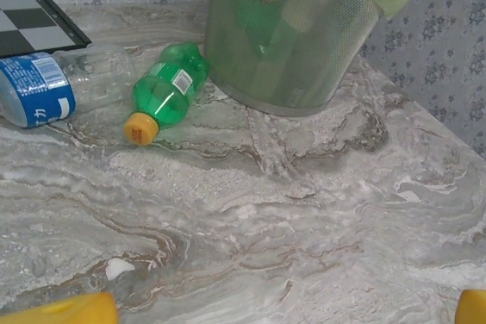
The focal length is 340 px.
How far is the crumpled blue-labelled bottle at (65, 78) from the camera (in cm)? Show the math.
Real size ≈ 6.3 cm
Opposite edges: (61, 51), (72, 114)
Apparent size = √((72 − 61)² + (114 − 51)²) = 64 px
Depth = focal length × real size ÷ apparent size = 340 × 6.3 ÷ 64 = 33.5 cm
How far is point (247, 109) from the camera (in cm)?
46.7
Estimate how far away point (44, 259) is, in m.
0.267
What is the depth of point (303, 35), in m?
0.383
